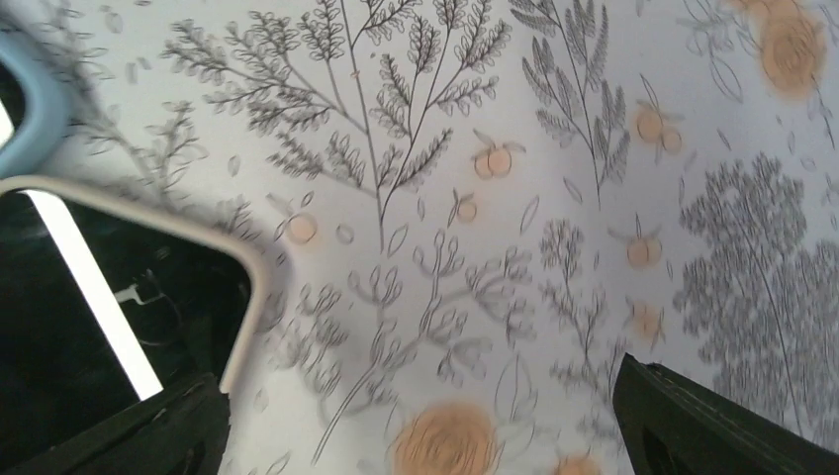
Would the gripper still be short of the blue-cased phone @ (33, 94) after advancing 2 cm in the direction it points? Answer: Yep.
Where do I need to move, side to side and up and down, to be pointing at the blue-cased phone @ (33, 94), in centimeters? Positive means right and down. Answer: [-10.4, -5.9]
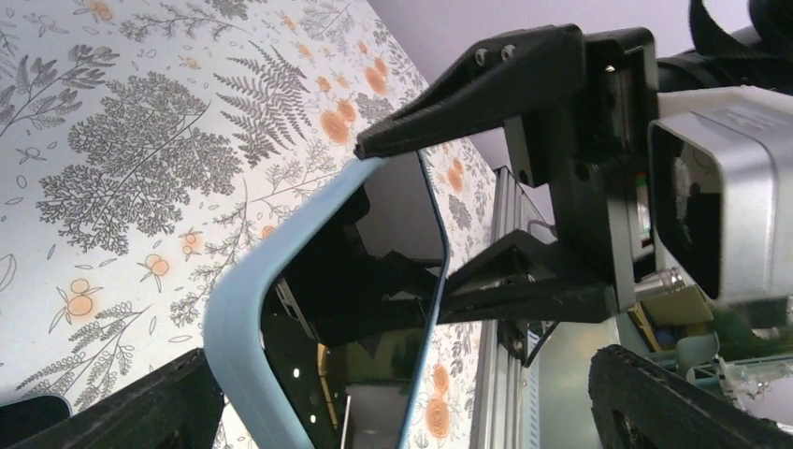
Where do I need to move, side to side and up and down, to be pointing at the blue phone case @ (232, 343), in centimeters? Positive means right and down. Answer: [-3.1, -2.2]
